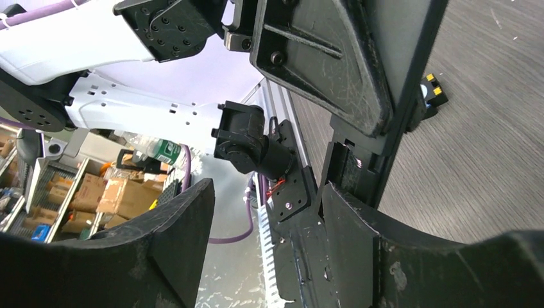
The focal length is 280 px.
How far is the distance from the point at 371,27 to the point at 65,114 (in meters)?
0.394

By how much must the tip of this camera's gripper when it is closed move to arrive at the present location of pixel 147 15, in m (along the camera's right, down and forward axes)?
(-0.101, -0.131, 0.077)

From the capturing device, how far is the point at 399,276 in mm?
60

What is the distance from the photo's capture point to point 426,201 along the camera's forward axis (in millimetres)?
290

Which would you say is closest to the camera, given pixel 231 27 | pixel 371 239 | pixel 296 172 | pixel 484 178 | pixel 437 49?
pixel 371 239

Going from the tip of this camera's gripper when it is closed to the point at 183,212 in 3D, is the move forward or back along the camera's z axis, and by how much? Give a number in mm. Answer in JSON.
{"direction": "back", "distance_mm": 53}

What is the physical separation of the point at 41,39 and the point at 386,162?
0.331 metres

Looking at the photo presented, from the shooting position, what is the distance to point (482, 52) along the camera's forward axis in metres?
0.311

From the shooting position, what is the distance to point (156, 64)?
2.104 feet

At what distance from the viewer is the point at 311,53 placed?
0.132 metres

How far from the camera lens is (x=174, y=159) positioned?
76.5cm

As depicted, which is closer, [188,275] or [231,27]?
[188,275]

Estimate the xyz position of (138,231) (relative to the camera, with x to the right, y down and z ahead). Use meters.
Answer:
(-0.038, 0.022, 0.078)

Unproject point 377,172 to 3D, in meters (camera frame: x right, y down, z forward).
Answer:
(0.045, 0.008, 0.120)

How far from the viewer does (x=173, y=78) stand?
0.678 m

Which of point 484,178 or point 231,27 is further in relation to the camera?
point 484,178

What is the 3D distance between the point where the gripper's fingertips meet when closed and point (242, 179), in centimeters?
44.2

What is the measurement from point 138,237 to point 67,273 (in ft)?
0.079

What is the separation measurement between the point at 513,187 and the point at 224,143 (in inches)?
12.57

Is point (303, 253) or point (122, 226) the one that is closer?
point (122, 226)

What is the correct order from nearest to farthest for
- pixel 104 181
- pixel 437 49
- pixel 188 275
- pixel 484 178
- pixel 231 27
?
1. pixel 188 275
2. pixel 231 27
3. pixel 484 178
4. pixel 437 49
5. pixel 104 181

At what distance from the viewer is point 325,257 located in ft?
1.162

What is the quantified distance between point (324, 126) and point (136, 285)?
1.386 feet

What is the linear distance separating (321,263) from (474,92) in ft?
0.871

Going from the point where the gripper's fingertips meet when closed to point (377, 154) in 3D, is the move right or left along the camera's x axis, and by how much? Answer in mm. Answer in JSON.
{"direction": "right", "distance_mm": 47}

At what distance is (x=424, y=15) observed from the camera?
92mm

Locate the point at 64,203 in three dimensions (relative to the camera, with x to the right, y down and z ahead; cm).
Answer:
(-243.4, 56.7, 319.4)
